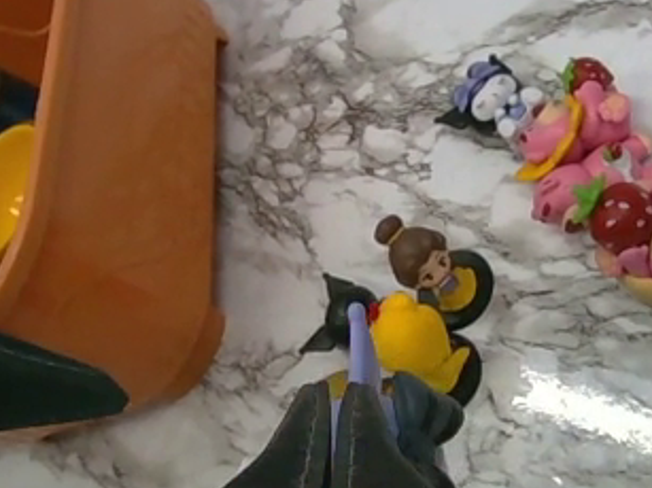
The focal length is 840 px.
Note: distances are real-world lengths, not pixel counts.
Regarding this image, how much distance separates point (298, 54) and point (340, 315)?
0.797ft

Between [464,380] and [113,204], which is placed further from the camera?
[113,204]

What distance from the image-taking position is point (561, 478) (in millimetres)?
377

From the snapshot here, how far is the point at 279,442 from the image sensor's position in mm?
114

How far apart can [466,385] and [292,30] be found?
32.9 cm

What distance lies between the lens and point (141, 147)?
0.524 metres

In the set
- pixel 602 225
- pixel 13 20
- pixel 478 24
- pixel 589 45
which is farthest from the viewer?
pixel 13 20

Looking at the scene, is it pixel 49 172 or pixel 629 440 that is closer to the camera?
pixel 629 440

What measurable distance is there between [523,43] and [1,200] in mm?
393

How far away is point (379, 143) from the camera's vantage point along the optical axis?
534 millimetres

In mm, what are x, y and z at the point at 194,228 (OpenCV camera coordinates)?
(-85, -10, 553)

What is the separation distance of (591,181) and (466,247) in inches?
3.97

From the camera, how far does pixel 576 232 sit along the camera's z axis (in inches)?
16.60

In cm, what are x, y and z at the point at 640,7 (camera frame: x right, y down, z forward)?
(17.1, -12.9, 45.1)

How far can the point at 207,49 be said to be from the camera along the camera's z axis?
0.632m

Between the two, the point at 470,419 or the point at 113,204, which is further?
the point at 113,204

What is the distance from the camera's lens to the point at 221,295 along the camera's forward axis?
1.867ft

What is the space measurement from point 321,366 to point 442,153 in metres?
0.145

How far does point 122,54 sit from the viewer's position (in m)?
0.531

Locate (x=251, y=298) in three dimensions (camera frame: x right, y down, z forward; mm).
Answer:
(-48, 36, 550)

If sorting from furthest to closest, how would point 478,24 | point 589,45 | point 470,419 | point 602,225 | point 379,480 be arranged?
point 478,24 → point 589,45 → point 470,419 → point 602,225 → point 379,480

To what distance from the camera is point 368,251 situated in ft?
1.653

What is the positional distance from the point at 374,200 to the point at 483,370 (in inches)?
5.52
